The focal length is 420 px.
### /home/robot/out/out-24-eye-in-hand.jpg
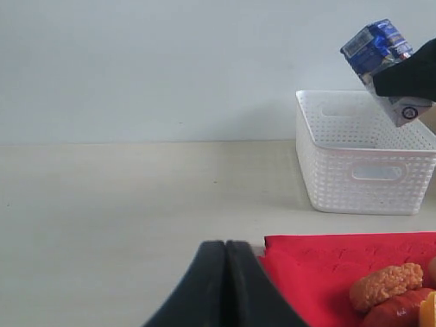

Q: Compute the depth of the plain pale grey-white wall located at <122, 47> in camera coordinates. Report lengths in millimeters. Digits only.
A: 634
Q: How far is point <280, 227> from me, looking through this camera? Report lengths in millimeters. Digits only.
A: 495
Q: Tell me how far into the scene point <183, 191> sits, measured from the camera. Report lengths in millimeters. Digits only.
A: 567
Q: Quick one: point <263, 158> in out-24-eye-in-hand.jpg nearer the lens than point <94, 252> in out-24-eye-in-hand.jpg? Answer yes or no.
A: No.
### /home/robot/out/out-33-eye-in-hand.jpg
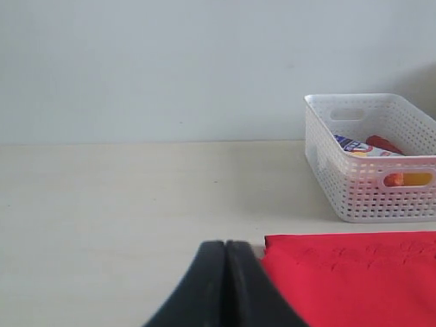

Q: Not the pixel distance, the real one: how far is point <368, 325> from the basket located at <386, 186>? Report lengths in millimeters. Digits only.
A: 163
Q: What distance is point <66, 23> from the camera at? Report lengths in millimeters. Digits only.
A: 583
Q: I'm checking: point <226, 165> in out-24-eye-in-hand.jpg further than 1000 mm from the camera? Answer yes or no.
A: No.
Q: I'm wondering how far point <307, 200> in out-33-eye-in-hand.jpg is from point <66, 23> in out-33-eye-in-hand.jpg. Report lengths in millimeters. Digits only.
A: 400
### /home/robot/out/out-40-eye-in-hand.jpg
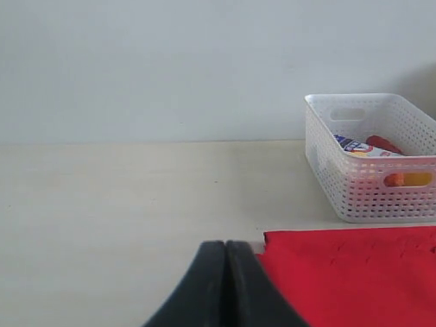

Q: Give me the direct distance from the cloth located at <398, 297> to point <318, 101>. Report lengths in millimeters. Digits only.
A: 327
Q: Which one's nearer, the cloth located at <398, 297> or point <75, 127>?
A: cloth located at <398, 297>
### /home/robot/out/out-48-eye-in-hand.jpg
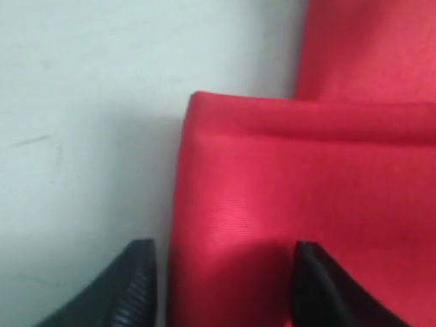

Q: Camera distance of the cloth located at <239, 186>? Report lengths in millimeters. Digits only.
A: 130
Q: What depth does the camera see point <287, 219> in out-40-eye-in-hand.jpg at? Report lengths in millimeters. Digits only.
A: 488
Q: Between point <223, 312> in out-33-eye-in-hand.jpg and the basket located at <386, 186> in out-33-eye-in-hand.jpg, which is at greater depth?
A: basket located at <386, 186> in out-33-eye-in-hand.jpg
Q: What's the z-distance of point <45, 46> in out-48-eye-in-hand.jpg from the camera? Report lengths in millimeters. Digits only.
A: 131
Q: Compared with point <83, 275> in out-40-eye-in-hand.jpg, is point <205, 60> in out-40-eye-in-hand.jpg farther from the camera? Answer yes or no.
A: Yes.
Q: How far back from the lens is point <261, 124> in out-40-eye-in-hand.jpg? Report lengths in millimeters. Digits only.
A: 673
